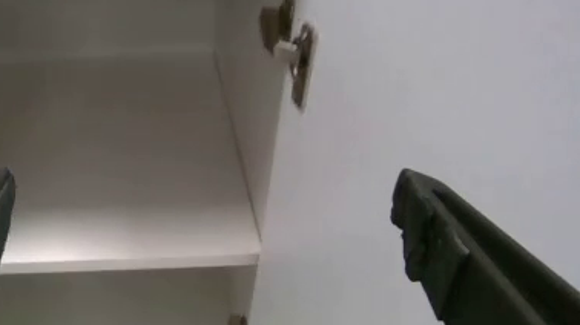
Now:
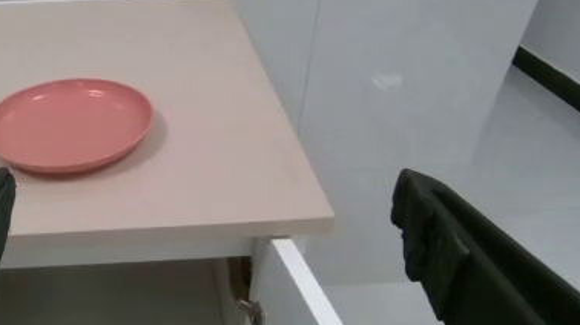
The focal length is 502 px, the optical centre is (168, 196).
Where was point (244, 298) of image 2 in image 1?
[284, 35]
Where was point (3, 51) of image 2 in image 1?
out of view
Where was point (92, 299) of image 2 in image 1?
[86, 152]
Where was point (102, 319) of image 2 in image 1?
[96, 170]
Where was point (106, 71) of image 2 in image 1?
out of view
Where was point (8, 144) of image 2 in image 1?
out of view
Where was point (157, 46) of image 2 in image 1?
out of view
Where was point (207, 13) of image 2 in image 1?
out of view
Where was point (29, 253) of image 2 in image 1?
out of view
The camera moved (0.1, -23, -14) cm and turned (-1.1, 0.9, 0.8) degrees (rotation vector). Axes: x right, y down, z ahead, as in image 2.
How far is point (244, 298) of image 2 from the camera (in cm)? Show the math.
Match in image 1: (284, 35)
Lens distortion: small
Without the rotation = (284, 35) rotated by (1.1, -0.9, -0.8) degrees = (274, 23)
Disparity in y = 23 - 298 = -275 px
Pixels from centre = 23 - 196 = -173 px
Depth = (focal length × move down - pixels from centre × move ahead) / disparity = (502 × (-23) - (-173) × (-14)) / (-275) = (-11546 - 2422) / (-275) = -13968 / (-275) = 50.8 cm
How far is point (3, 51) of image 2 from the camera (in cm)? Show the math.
Match in image 1: out of view, so can't triangulate
Depth ≈ 67.4 cm
